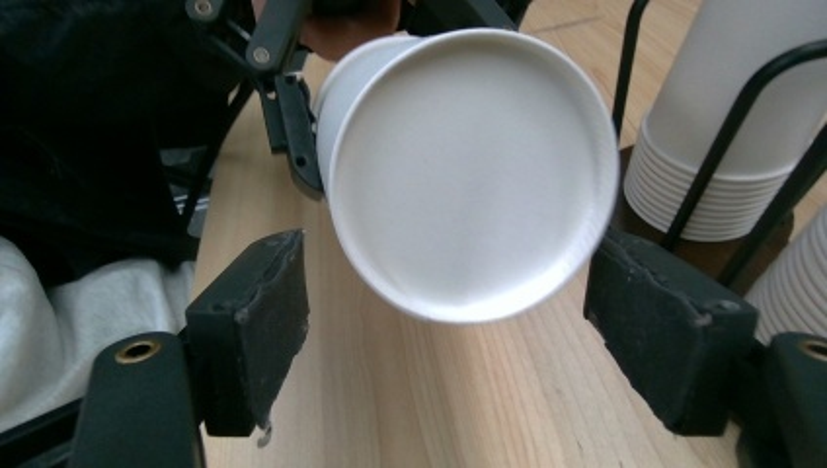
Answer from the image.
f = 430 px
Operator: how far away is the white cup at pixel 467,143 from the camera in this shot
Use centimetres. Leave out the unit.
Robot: 10.0
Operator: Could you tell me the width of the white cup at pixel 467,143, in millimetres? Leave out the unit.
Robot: 69
